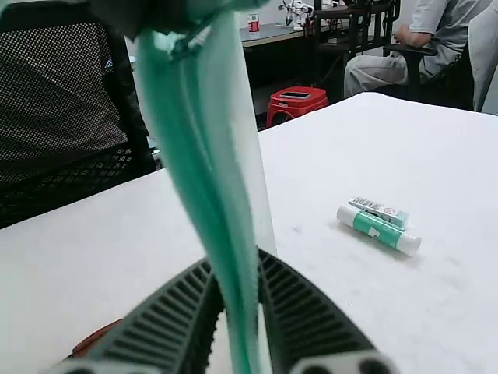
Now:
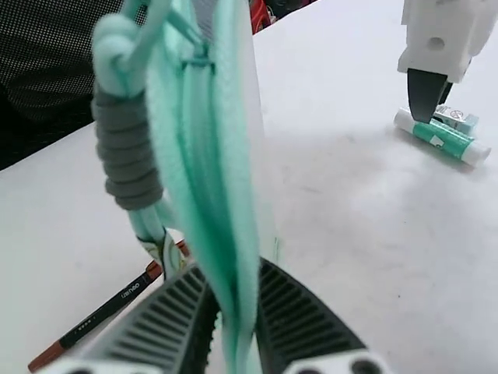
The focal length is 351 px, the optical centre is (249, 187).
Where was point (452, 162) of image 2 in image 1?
[390, 252]
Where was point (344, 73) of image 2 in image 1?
[294, 182]
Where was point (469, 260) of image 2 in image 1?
[414, 338]
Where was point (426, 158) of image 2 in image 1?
[367, 248]
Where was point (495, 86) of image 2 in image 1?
[421, 194]
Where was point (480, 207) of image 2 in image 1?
[419, 290]
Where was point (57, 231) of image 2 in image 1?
out of view
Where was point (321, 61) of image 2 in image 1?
[274, 172]
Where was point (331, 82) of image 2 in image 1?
[283, 188]
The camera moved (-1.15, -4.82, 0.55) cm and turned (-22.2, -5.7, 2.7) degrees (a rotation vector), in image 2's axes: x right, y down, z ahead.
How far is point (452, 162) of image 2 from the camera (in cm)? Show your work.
Match in image 1: (390, 252)
Lens distortion: small
Without the rotation = (390, 252) rotated by (22.2, 5.7, -2.7) degrees = (434, 106)
Shift in y = 106 - 162 = -56 px
Pixels from centre = 106 - 187 = -81 px
Depth = (focal length · move down - pixels from centre · move ahead) / shift = (351 · (-4.82) - (-81) · 0.55) / (-56) = (-1691.82 - (-44.55)) / (-56) = -1647.27 / (-56) = 29.4 cm
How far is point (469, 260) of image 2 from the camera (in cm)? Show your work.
Match in image 1: (414, 338)
Lens distortion: small
Without the rotation = (414, 338) rotated by (22.2, 5.7, -2.7) degrees = (447, 189)
Shift in y = 189 - 260 = -71 px
Pixels from centre = 189 - 187 = 2 px
Depth = (focal length · move down - pixels from centre · move ahead) / shift = (351 · (-4.82) - 2 · 0.55) / (-71) = (-1691.82 - 1.1) / (-71) = -1692.92 / (-71) = 23.8 cm
